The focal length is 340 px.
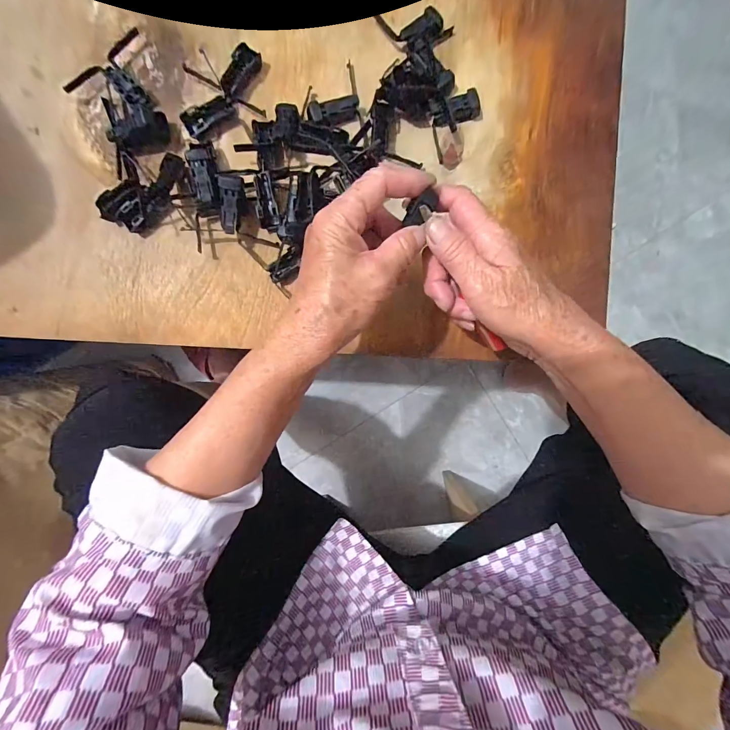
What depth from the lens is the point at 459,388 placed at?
710mm

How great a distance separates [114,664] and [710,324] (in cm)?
102.0

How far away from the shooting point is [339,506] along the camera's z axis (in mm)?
696

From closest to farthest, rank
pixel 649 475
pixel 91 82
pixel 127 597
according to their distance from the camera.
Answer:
pixel 127 597 < pixel 649 475 < pixel 91 82

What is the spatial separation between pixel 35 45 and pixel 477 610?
65.1 cm

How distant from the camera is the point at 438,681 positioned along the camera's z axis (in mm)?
199

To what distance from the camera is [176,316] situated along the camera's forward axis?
33.2cm

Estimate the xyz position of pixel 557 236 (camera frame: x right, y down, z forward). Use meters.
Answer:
(0.190, -0.127, 0.334)

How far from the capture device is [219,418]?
20.8 centimetres

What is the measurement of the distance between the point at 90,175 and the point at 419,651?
48.5cm

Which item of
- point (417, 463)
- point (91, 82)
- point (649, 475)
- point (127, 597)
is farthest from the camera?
point (417, 463)

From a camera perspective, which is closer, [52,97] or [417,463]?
[52,97]

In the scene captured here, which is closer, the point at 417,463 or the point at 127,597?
the point at 127,597

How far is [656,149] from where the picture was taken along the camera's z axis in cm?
68.7

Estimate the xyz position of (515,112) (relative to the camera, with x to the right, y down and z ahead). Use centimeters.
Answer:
(14.6, -24.5, 33.0)

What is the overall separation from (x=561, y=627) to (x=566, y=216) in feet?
1.280

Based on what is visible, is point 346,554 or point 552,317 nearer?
point 552,317

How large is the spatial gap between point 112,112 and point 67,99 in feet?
0.163

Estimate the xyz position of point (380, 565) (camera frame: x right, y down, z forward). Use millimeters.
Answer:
(16, 204, 346)

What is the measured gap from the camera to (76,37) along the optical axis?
1.043 feet

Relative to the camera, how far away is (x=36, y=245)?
13.07 inches

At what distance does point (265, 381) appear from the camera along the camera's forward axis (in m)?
0.204

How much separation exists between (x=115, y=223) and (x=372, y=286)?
0.917ft
